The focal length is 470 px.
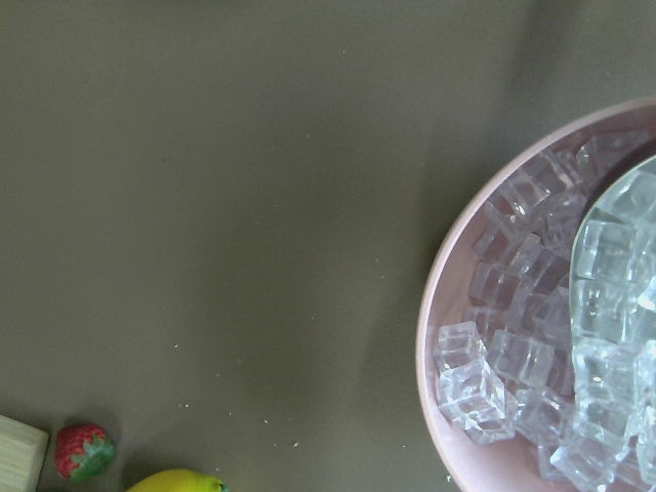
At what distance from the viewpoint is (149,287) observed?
295 millimetres

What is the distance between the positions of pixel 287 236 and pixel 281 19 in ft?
0.408

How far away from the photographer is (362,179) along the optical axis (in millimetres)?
280

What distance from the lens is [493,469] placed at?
232mm

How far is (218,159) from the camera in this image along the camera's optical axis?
28.3 centimetres

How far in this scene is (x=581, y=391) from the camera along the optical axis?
0.680ft

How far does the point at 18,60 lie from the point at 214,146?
0.127m

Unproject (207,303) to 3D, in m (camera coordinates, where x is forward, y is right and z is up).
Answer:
(0.295, -0.076, -0.037)

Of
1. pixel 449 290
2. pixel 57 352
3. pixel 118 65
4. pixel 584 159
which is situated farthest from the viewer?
pixel 57 352

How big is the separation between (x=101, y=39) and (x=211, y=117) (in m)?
0.078

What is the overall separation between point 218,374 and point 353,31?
0.730ft

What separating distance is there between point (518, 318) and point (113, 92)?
261 millimetres

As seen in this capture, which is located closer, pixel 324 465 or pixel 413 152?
pixel 413 152

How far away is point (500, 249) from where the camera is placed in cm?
25.3

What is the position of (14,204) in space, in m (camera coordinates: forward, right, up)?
(0.292, -0.195, 0.025)

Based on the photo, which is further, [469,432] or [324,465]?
[324,465]

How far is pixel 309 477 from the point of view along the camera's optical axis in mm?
306

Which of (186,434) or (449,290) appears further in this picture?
(186,434)

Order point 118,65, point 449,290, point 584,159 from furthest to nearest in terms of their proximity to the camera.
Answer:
point 118,65 → point 449,290 → point 584,159

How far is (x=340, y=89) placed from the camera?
274mm

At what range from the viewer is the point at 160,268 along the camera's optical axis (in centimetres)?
29.3

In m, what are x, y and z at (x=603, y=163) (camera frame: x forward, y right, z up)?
(0.219, 0.127, 0.038)

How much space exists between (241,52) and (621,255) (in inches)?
8.70
